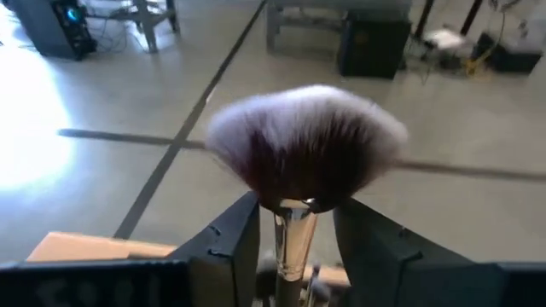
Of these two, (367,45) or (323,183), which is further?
(367,45)

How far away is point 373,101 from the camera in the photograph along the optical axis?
207.9 centimetres

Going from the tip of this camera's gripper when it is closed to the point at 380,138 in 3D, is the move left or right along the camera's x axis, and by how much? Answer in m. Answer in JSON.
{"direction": "right", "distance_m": 0.021}

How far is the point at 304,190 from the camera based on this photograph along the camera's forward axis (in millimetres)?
83

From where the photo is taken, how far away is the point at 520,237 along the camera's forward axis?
4.169 feet

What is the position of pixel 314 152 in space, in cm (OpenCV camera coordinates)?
(1.1, -0.1, 8.0)

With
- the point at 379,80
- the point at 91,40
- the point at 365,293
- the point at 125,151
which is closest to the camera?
the point at 365,293

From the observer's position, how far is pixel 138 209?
1338mm

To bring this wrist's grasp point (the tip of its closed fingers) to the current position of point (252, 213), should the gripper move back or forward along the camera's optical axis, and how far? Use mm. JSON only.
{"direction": "back", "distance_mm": 25}

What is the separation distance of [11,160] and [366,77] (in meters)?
2.516

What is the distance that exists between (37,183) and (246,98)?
135.9 cm

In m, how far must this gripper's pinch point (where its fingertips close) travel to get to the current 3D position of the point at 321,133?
0.039

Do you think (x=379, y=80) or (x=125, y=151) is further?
(x=379, y=80)

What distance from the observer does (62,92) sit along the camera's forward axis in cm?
212.0

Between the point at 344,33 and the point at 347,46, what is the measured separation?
124mm

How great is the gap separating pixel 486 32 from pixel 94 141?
3.464m

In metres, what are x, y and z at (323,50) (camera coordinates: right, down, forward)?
(0.483, -1.053, 2.751)

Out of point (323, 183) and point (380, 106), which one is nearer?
point (323, 183)

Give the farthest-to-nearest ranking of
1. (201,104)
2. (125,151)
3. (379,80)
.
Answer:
(379,80)
(201,104)
(125,151)

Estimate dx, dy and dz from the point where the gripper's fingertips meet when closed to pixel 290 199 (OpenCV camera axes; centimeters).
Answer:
(-0.6, -0.6, -2.5)

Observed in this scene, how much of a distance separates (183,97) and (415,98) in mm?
1788

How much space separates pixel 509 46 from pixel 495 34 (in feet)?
0.883

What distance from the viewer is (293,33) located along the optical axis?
3.072 m

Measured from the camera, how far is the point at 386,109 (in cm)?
201.8

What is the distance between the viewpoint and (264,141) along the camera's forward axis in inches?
3.12

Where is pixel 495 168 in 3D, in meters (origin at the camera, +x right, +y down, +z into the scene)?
(1.285, 0.072, 1.597)

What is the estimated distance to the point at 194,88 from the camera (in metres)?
2.195
